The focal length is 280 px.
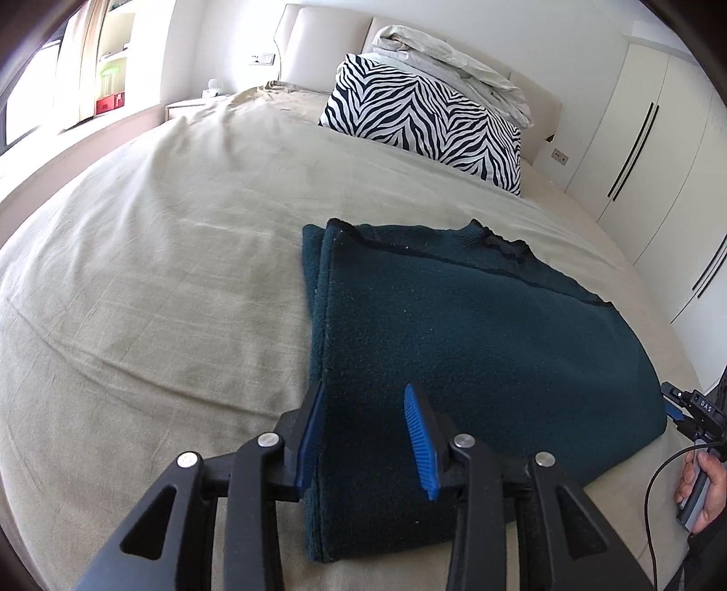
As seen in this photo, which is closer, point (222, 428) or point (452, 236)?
point (222, 428)

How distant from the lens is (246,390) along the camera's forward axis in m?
0.139

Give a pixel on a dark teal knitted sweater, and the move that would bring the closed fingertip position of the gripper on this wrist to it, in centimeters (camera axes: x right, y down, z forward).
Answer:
(477, 345), offset (8.0, -1.3, 5.4)

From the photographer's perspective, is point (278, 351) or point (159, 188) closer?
point (278, 351)

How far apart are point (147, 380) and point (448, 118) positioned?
0.831m

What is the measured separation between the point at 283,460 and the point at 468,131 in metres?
0.842

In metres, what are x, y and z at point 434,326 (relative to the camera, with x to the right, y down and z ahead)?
(0.049, 0.008, 0.190)

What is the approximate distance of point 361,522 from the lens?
0.100m

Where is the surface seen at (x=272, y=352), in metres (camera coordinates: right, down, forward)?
(-0.054, 0.022, 0.160)

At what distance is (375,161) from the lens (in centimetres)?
45.1

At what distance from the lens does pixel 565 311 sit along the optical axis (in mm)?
255

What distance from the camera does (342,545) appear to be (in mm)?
91

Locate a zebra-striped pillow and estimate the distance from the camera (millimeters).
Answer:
[421,123], 602 millimeters

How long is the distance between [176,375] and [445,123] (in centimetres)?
80.1

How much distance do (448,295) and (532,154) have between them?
2.174 m

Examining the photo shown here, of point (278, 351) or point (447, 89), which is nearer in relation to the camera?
point (278, 351)

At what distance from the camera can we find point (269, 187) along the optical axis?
0.952 ft

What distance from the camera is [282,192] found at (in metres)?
0.289

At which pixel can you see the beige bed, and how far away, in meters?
(159,282), 0.162 meters

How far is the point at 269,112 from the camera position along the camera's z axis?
1.937 feet
